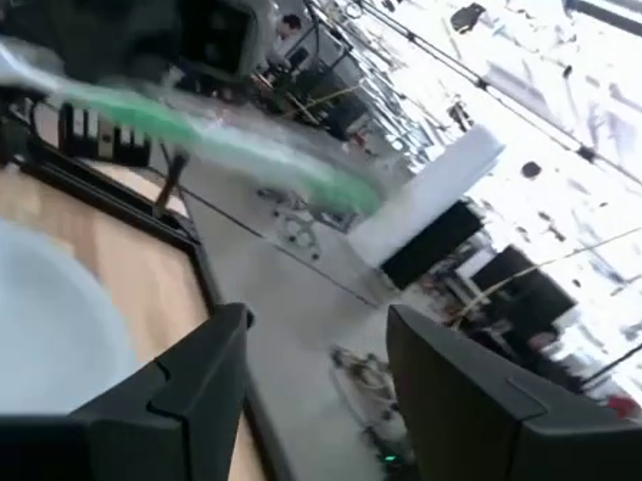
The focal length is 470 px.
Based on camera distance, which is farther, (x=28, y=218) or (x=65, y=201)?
(x=65, y=201)

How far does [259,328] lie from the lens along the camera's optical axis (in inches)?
114.09

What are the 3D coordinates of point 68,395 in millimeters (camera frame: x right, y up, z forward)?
(-81, -50, 141)

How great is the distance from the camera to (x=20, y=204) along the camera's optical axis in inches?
20.37

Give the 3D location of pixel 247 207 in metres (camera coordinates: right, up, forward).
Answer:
(-0.713, 0.318, 4.449)

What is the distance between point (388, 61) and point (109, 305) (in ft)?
19.403

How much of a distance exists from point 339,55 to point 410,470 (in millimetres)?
4524

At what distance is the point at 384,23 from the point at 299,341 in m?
4.025

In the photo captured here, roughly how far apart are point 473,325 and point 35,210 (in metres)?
3.286

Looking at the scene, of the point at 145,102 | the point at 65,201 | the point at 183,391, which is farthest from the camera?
the point at 65,201

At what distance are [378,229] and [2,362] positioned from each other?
20.644ft

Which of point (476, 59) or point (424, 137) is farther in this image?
point (424, 137)

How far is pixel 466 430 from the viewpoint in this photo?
0.072 meters

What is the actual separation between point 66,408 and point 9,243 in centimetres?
7.0

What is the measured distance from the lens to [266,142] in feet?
0.629

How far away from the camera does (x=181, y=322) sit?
0.625 metres

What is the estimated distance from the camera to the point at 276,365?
108.53 inches

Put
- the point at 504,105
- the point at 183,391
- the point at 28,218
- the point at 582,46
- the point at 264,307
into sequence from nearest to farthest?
the point at 183,391, the point at 28,218, the point at 264,307, the point at 582,46, the point at 504,105

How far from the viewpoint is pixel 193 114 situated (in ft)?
0.625

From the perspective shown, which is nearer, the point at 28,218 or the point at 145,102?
the point at 145,102

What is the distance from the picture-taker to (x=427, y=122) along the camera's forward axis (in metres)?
5.786

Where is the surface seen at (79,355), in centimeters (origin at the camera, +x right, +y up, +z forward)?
(-8.6, -4.1, 15.7)

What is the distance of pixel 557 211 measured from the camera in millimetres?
5135
